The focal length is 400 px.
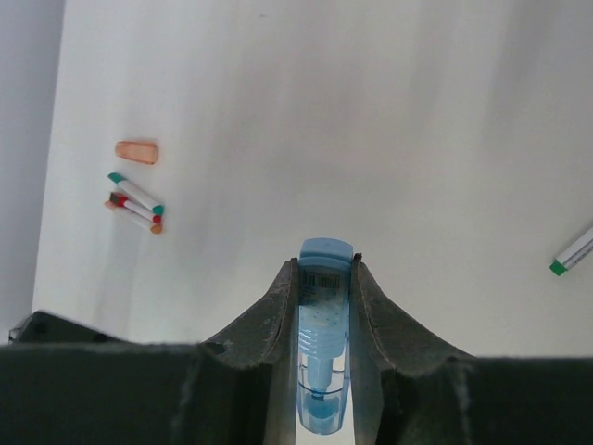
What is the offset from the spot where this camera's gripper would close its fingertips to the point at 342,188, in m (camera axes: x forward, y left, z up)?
(0.210, -0.030, 0.047)

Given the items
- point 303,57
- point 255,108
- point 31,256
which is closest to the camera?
point 303,57

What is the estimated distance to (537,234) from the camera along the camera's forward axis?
26.3 cm

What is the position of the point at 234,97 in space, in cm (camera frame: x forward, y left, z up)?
(44.3, 6.6, 13.6)

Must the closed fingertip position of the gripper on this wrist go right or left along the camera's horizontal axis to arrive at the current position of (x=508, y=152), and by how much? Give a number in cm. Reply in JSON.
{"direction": "right", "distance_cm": 14.1}

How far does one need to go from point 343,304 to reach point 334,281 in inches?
0.46

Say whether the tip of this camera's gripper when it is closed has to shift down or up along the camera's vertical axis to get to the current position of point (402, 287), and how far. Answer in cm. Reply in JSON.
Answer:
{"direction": "down", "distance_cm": 3.7}

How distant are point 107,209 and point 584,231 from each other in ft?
1.898

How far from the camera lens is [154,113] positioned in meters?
0.531

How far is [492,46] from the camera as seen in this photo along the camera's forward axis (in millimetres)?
283

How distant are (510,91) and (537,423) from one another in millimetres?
302

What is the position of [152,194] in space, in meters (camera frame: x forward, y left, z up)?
(0.530, 0.183, 0.036)

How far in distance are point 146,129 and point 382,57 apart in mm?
336

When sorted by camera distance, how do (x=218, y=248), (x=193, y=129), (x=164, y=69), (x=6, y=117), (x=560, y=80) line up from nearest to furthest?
1. (x=560, y=80)
2. (x=218, y=248)
3. (x=193, y=129)
4. (x=164, y=69)
5. (x=6, y=117)

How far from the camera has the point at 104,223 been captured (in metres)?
0.600

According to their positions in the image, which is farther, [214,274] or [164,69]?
[164,69]

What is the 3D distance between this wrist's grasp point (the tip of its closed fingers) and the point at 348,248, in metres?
0.011

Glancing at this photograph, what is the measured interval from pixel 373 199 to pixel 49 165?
0.610 metres

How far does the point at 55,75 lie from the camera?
74.7cm

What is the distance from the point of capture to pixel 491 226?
282 mm

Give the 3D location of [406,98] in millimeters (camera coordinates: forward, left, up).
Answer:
(323, -91, 102)

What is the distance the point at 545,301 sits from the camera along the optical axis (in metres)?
0.260

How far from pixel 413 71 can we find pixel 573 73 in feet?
0.378

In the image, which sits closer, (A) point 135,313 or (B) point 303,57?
(B) point 303,57

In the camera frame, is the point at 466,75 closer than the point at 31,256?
Yes

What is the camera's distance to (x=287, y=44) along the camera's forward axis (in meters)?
0.400

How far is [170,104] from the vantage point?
20.08 inches
